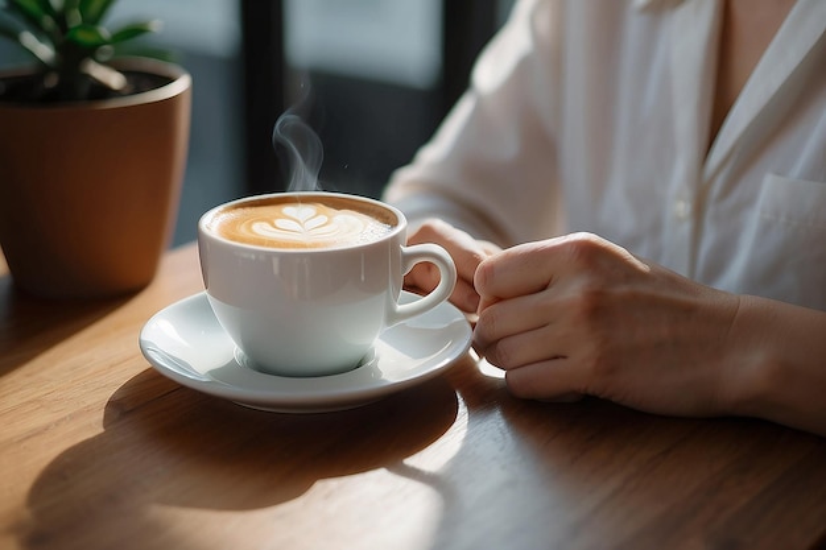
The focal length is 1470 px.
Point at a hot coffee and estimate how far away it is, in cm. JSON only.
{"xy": [301, 223], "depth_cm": 70.2}
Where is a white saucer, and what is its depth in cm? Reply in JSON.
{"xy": [238, 383], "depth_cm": 66.6}
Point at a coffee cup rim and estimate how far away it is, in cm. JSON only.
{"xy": [288, 194], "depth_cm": 73.2}
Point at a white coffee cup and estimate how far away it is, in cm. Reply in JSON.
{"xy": [312, 277], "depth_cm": 65.1}
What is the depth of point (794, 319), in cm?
67.4
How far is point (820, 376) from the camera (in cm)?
66.1
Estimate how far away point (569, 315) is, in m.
0.681
